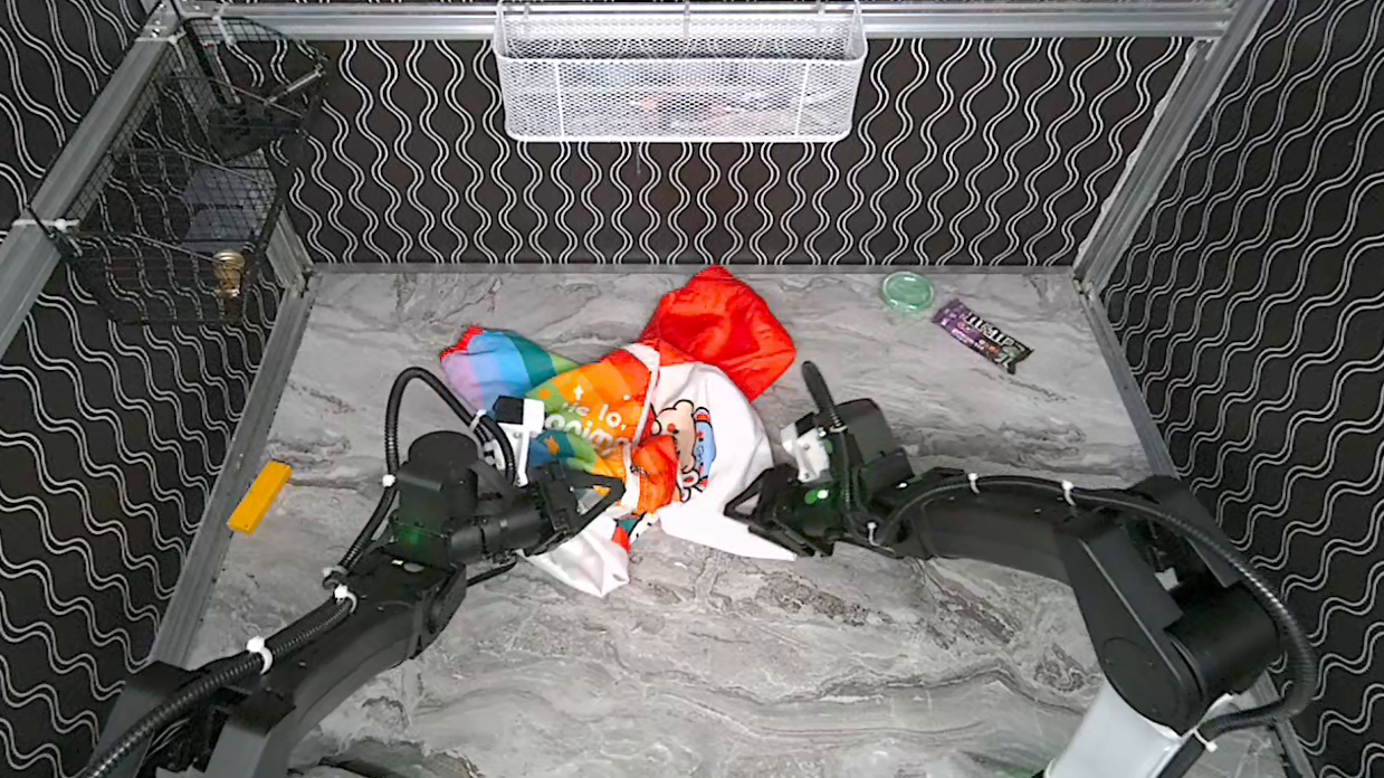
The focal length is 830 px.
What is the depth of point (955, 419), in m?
1.063
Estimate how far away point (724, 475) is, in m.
0.970
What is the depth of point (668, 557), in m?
0.944
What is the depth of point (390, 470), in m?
0.665
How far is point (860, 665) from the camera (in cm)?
86.8
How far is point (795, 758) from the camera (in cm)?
81.2
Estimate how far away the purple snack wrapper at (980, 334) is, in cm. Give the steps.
Edge pixels: (938, 307), (1023, 360)
Actual size ≈ 13.0 cm
Size in pixels = √((1023 - 938)² + (360 - 307)²) = 100 px
Depth = focal length × actual size / size in pixels = 830 × 13.0 / 100 = 107.9 cm
